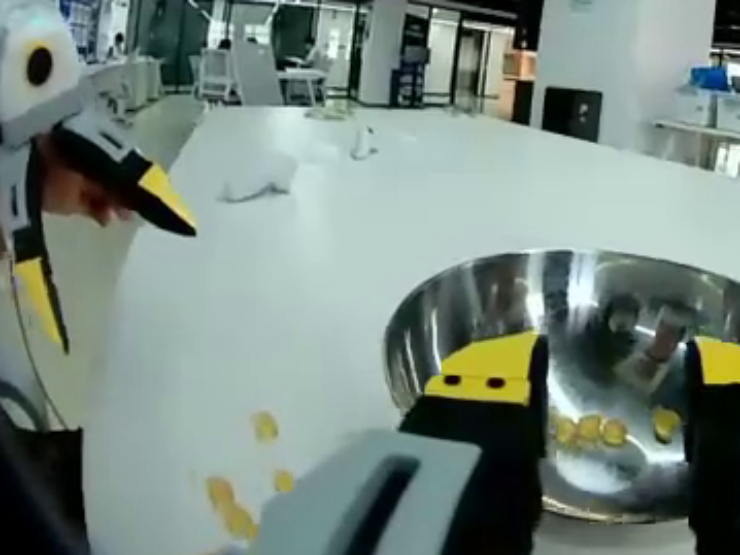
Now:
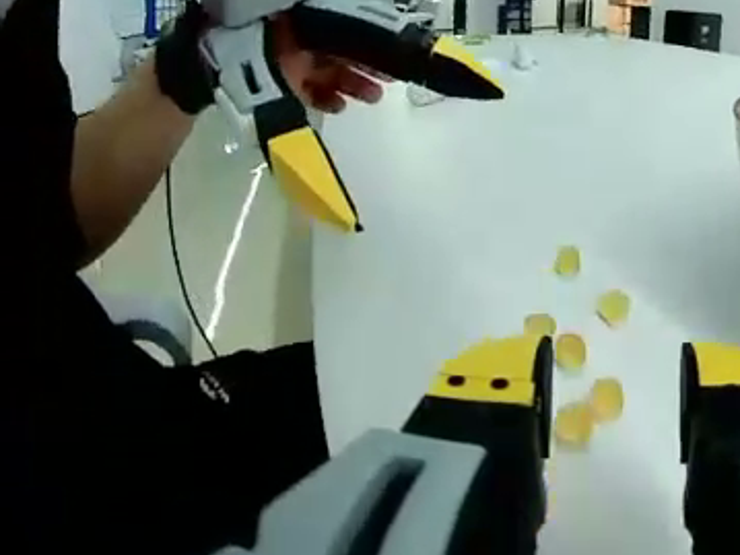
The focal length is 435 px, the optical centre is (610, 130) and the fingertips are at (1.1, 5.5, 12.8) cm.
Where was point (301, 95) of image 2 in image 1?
[68, 212]
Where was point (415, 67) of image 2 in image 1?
[133, 197]
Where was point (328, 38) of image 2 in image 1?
[78, 160]
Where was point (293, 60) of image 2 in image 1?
[60, 177]
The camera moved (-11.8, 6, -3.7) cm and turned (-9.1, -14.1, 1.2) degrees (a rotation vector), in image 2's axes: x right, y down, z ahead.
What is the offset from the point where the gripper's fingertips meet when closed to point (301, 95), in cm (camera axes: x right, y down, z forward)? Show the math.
In image 1: (68, 212)
Lens distortion: too large to triangulate
Depth by eye ≈ 23.7 cm
Right of the camera ≈ -20.6 cm
Down from the camera ≈ -2.3 cm
Offset = (right, down, depth) - fingertips = (-20.6, -2.3, 23.7) - (1.1, 5.5, 12.8) = (-21.7, -7.8, 10.9) cm
Between the fingers? no
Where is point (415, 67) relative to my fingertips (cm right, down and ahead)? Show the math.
In image 1: (133, 197)
Lens distortion: too large to triangulate
Depth by eye ≈ 22.3 cm
Right of the camera ≈ -10.8 cm
Down from the camera ≈ -3.5 cm
Offset = (right, down, depth) - fingertips = (-10.8, -3.5, 22.3) - (1.1, 5.5, 12.8) = (-11.9, -9.0, 9.5) cm
Between the fingers? no
